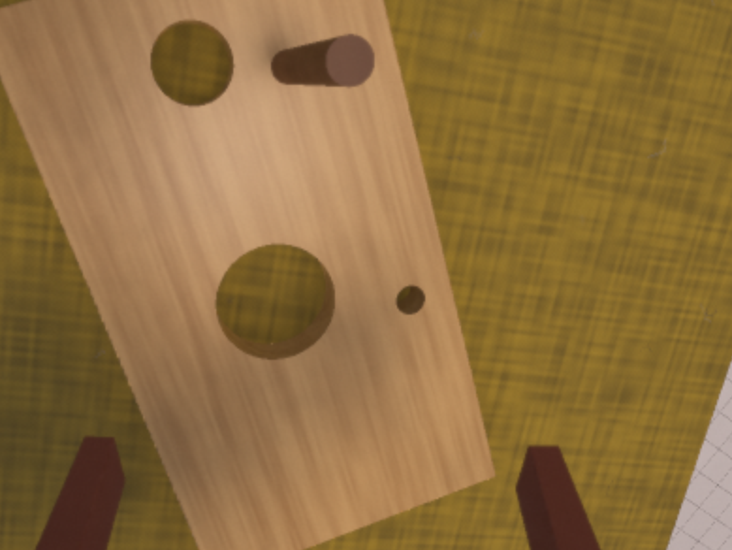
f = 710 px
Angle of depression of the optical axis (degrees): 68°
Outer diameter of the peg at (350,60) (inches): 0.4 in
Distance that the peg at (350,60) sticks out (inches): 2.7 in
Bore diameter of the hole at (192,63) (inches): 0.9 in
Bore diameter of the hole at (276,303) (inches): 1.4 in
